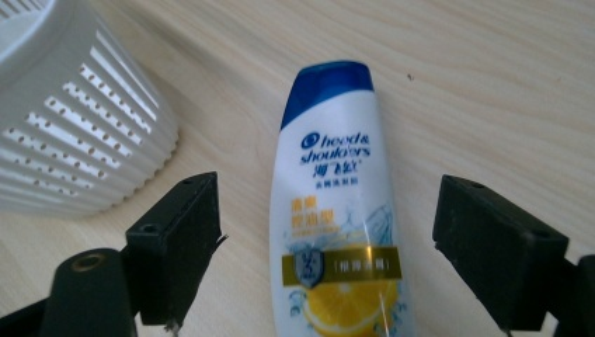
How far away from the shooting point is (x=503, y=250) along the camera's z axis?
0.225 ft

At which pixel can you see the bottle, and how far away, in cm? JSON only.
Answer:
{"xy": [336, 211], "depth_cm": 13.2}

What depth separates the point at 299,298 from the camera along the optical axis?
0.411ft

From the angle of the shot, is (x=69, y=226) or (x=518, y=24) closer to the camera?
(x=69, y=226)

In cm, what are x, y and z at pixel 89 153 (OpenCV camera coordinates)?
(-9.2, -0.6, 13.4)

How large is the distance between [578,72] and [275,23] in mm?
195

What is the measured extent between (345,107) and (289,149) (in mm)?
34

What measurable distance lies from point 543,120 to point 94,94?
0.228m

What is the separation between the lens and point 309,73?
16.4cm

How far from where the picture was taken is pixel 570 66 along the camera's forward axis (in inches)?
7.25

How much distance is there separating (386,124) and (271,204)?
0.089 meters

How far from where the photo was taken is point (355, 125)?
145 millimetres

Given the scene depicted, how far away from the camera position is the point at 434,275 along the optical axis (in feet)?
0.492

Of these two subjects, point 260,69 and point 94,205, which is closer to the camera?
point 94,205

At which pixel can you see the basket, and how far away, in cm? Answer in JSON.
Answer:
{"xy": [66, 111], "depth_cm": 11.7}

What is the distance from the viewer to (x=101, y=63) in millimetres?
118

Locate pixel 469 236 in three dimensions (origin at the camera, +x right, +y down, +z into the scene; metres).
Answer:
(0.045, 0.018, 0.079)

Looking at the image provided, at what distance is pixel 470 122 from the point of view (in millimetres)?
178

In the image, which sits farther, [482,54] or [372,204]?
[482,54]
